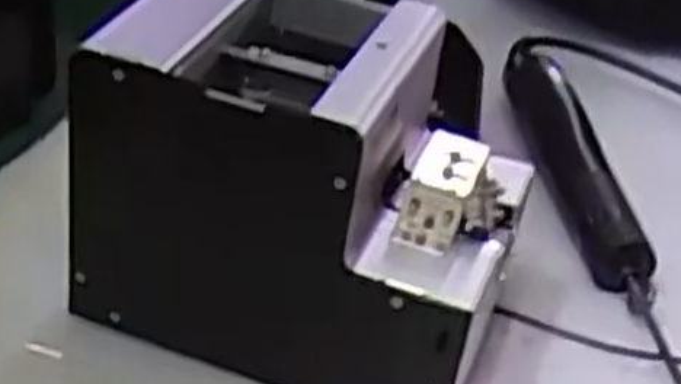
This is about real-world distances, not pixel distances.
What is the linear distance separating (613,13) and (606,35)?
15mm

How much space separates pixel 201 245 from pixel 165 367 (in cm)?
7.7

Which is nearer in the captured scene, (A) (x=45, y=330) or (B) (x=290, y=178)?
(B) (x=290, y=178)

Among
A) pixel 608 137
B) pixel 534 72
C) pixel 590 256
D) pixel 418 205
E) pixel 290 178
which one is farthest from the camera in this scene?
pixel 608 137

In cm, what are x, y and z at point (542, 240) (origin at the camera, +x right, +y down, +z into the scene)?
(10.4, 2.5, 60.1)

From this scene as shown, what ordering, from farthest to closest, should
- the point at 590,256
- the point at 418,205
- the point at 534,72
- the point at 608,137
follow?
the point at 608,137, the point at 534,72, the point at 590,256, the point at 418,205

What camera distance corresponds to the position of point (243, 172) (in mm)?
439

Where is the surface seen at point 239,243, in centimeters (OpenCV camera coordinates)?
(-4.1, 2.1, 46.2)

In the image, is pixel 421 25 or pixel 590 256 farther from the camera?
pixel 590 256

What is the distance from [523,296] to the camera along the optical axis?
1.975 ft

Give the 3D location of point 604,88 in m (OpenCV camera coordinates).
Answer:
(0.175, -0.069, 0.781)

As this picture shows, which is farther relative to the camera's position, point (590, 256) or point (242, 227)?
point (590, 256)

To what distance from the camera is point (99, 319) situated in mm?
524

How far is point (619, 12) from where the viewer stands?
0.793 metres

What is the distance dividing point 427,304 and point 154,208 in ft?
0.379

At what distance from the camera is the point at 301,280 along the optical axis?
0.467 metres

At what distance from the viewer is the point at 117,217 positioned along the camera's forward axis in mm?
471

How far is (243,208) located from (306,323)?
63 millimetres

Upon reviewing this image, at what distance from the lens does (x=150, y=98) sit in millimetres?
449

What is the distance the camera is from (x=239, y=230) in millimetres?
457

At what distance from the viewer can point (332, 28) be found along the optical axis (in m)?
0.536

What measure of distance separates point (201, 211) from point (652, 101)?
1.429 feet

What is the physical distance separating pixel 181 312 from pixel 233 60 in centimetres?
11.2
